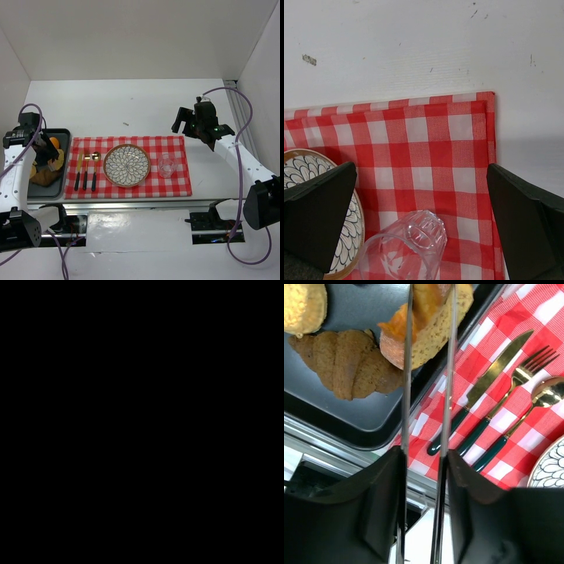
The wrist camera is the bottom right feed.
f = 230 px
distance, fingertips to the brown croissant at 345,363 - 12 centimeters
gripper advance to level with the round yellowish roll at 290,305 - 12 centimeters
fingertips to the knife at 491,377 - 16 centimeters
